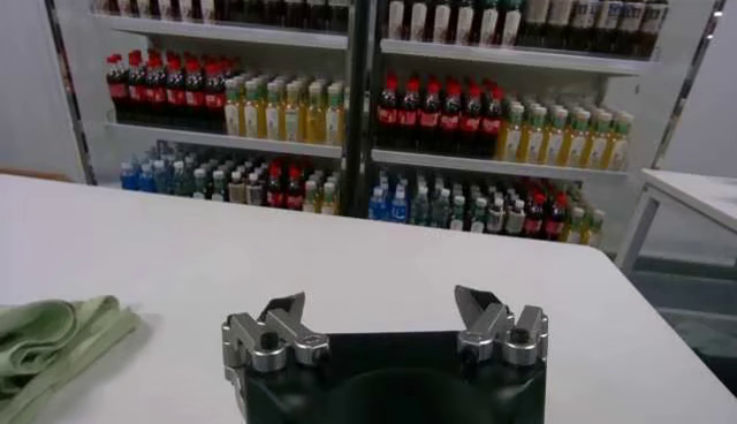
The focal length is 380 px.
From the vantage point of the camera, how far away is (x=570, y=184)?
1564 mm

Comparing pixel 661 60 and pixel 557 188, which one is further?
pixel 557 188

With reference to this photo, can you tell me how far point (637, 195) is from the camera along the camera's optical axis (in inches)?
50.24

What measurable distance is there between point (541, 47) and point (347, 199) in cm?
81.7

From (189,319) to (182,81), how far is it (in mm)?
1203

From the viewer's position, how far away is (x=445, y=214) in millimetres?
1418

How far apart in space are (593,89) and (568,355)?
1491 mm

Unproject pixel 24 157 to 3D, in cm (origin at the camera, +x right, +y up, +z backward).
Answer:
(-206.2, 35.2, -224.4)

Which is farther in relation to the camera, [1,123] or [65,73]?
[1,123]

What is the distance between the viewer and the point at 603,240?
142.7cm

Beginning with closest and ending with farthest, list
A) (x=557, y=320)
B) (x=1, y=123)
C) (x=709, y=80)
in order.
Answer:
(x=557, y=320) → (x=709, y=80) → (x=1, y=123)

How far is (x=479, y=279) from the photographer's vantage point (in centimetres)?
53.1

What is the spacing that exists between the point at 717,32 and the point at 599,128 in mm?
910

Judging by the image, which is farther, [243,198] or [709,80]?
[709,80]

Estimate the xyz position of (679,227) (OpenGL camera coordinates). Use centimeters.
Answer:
(172.2, -6.0, -211.9)

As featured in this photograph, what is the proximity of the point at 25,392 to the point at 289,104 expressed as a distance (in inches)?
45.62

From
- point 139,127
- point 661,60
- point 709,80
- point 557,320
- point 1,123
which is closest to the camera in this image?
point 557,320

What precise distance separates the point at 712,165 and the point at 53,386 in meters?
2.501

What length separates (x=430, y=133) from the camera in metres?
1.341

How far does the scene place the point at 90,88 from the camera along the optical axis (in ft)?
4.750

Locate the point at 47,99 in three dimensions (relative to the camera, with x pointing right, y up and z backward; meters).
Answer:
(-1.786, 0.643, -2.081)

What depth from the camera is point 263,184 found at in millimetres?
1478

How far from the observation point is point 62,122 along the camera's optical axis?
83.81 inches
